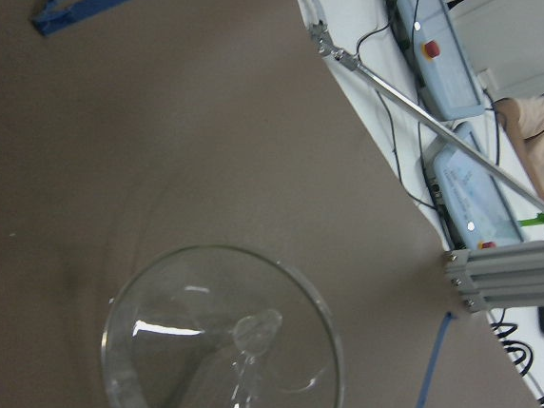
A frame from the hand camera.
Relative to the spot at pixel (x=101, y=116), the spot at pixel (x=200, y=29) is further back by 7 cm.
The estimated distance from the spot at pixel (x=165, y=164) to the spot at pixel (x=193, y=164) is 2 cm.
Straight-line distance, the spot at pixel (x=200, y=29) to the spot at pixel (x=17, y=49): 13 cm.
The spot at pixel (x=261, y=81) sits 34 cm from the camera.
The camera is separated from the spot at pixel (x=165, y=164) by 27 cm.
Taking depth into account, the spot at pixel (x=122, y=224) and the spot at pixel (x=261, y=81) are 16 cm apart.
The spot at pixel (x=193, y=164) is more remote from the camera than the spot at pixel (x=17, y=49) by 6 cm.
